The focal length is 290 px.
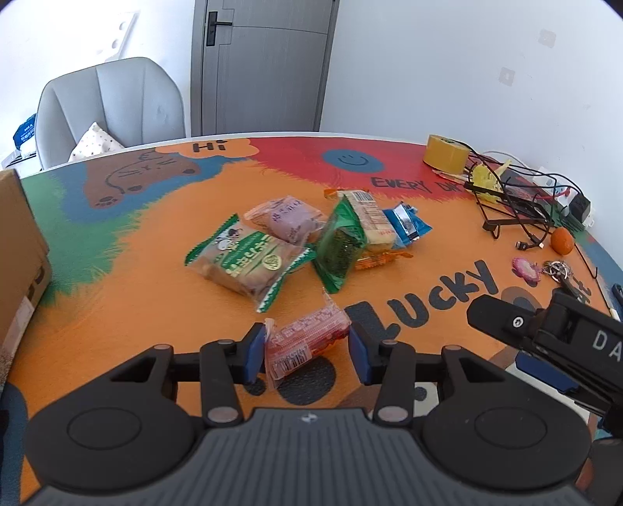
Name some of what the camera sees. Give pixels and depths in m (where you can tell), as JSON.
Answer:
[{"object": "orange printed table mat", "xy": [148, 295], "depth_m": 0.184}, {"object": "red clear-wrapped snack packet", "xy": [307, 341]}, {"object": "padded grey chair", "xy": [113, 104], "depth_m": 0.615}, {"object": "patterned cushion", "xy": [95, 141], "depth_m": 0.574}, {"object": "grey interior door", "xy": [264, 65], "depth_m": 1.482}]

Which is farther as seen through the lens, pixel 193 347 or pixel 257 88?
pixel 257 88

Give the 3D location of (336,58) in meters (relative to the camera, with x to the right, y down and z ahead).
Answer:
(0.176, -1.250, 1.471)

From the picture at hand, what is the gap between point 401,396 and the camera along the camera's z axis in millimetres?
67

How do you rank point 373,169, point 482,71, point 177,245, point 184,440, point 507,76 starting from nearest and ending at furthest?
1. point 184,440
2. point 177,245
3. point 373,169
4. point 507,76
5. point 482,71

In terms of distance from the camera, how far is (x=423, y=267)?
0.245 metres

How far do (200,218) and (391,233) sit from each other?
0.570 feet

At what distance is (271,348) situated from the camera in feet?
0.449

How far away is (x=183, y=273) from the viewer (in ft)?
0.674

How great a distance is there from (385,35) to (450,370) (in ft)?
4.821

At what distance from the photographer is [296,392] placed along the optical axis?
150 mm

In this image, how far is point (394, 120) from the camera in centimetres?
112.8

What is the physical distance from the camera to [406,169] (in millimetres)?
420

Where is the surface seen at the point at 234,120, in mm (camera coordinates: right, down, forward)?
(-472, -900, 1669)

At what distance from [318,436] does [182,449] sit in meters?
0.028

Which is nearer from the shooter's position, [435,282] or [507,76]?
[435,282]

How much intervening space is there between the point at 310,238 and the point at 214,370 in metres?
0.158

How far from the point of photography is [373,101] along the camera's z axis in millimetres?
1236
